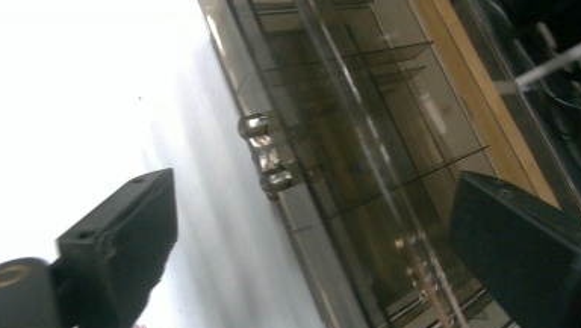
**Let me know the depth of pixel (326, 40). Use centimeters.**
Approximately 14.9 centimeters

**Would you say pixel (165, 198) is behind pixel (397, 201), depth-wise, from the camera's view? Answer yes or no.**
No

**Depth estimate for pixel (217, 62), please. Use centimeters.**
Approximately 24.4 centimeters

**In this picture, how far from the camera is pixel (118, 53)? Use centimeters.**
Approximately 21.7 centimeters

